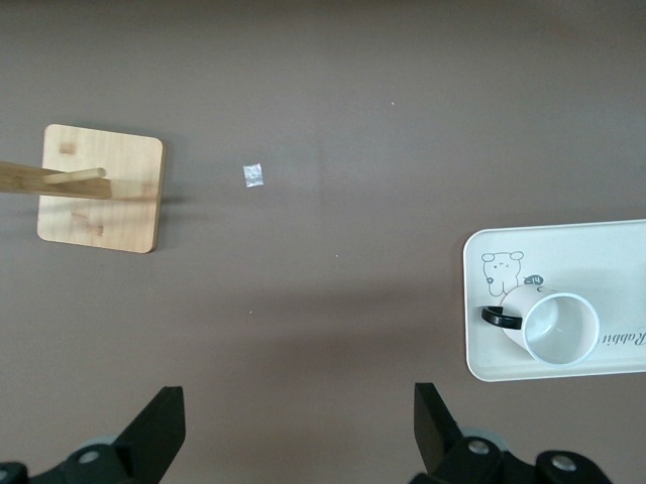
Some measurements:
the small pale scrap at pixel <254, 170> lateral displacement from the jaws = left: 9 centimetres
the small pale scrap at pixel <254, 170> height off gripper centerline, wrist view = up: 13 centimetres
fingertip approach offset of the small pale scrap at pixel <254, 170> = 39 centimetres
